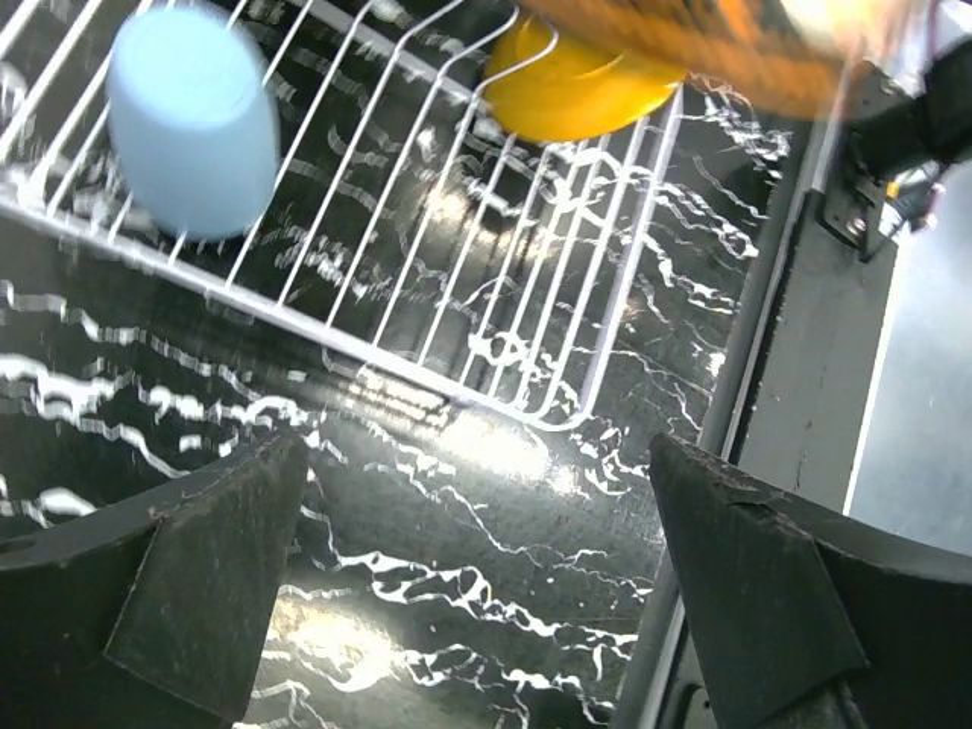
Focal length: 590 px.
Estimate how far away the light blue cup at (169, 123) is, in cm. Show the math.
Actual size ≈ 7.0 cm
Opposite edges: (108, 127), (276, 118)
Size in the image = √((276 − 108)² + (127 − 118)²) = 168 px
Distance = focal length × actual size ÷ size in the image = 590 × 7.0 ÷ 168 = 24.6 cm
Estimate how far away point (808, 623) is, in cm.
7.9
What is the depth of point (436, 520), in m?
0.38
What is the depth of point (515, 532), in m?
0.40
